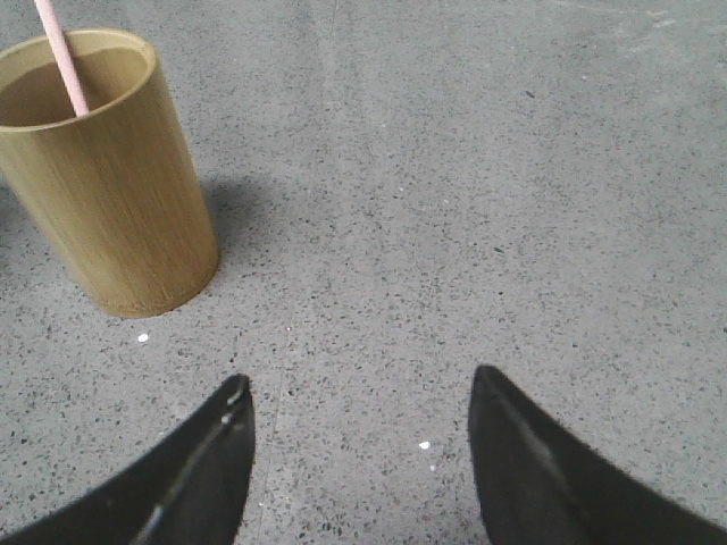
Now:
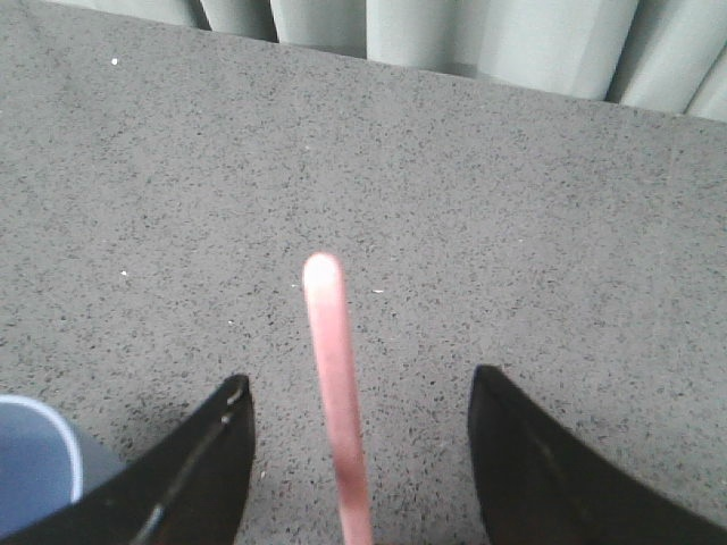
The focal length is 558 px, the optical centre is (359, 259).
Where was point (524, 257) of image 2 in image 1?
[238, 69]
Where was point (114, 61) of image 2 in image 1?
out of view
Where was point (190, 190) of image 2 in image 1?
out of view
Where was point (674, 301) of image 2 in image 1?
[337, 72]
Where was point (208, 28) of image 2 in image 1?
out of view
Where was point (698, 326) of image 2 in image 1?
[351, 80]
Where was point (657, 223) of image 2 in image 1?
[326, 40]
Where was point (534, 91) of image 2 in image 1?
out of view
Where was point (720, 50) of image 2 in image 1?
out of view
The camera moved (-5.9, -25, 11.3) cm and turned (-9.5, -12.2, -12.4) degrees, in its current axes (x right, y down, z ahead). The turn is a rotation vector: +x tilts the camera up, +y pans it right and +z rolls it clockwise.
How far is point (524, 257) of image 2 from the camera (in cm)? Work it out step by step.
Same point in image 1: (238, 69)
Lens distortion: small
Corrected for the turn = (238, 69) rotated by (9.5, 12.2, 12.4) degrees = (410, -47)
Disparity in y = -47 - 257 = -304 px
Pixels from centre = -47 - 259 = -306 px
Depth = (focal length * move down - pixels from centre * move ahead) / disparity = (558 * (-25) - (-306) * 11.3) / (-304) = (-13950 - (-3457.8)) / (-304) = -10492.2 / (-304) = 34.5 cm
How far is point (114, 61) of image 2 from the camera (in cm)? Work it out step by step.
Same point in image 1: out of view, so can't triangulate
Depth ~ 47.3 cm
